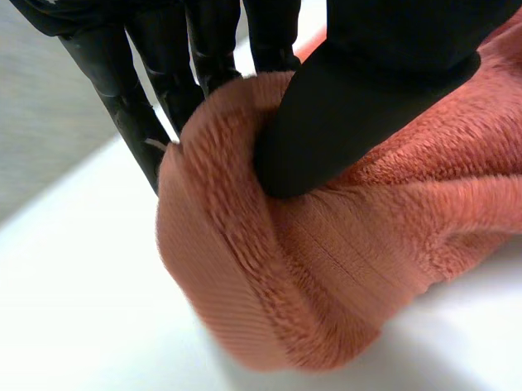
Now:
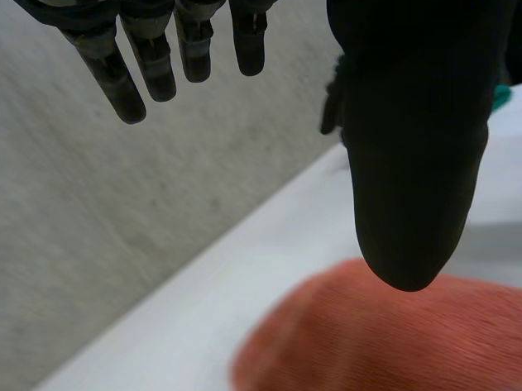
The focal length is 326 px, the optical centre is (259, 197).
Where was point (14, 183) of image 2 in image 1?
out of view
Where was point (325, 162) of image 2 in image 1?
out of view
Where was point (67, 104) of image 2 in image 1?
out of view
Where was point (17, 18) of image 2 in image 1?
out of view
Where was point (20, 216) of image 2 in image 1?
out of view
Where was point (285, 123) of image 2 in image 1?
out of view
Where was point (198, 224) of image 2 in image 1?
out of view
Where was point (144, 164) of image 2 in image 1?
out of view
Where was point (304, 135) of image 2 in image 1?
out of view
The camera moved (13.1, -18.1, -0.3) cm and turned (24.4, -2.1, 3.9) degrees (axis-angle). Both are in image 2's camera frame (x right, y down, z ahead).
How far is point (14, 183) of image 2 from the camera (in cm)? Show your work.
Match in image 1: out of view, so can't triangulate
Estimated depth ≈ 55.6 cm
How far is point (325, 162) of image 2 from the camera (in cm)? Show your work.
Match in image 1: out of view, so can't triangulate
Estimated depth ≈ 87.0 cm
